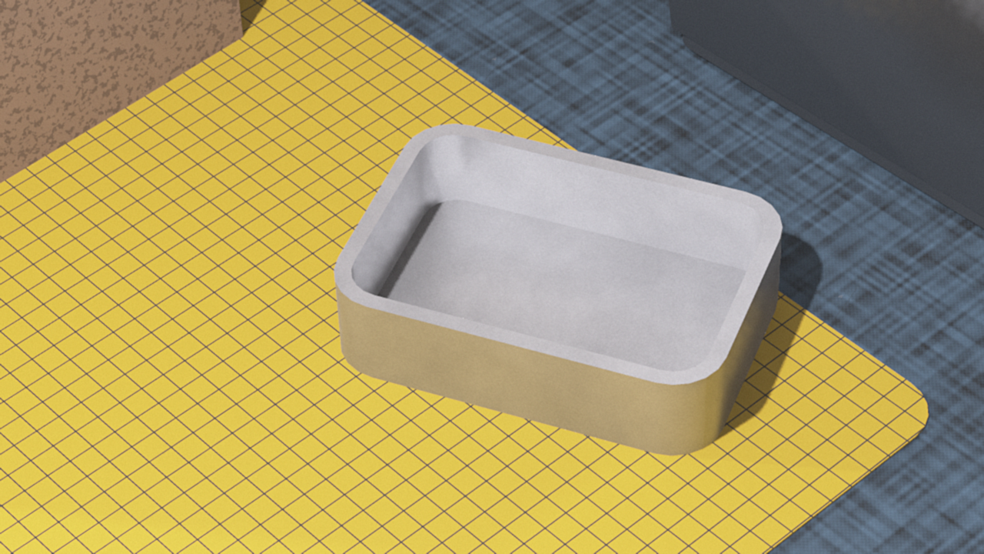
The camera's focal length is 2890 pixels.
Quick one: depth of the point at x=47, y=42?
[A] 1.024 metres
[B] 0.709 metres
[A]
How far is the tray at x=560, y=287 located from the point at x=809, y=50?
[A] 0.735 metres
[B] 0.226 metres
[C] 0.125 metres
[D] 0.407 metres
[C]
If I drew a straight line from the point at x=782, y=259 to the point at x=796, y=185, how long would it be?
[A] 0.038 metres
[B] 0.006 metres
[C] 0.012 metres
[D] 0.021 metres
[A]
